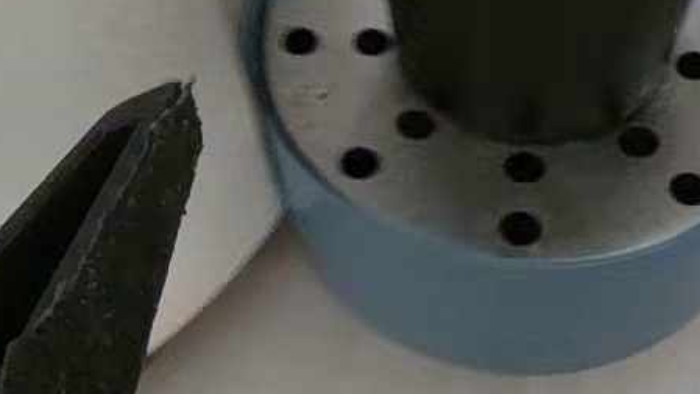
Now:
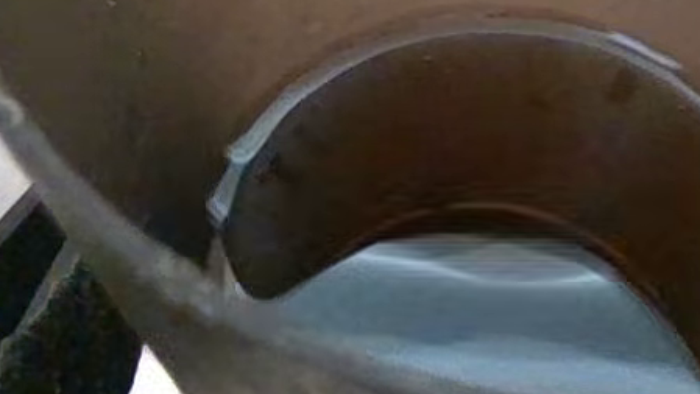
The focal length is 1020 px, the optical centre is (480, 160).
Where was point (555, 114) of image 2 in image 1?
out of view
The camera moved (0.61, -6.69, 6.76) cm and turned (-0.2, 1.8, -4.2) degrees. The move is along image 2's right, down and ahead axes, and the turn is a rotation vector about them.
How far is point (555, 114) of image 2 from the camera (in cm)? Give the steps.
In image 1: out of view, so can't triangulate
Estimated depth: about 12.4 cm
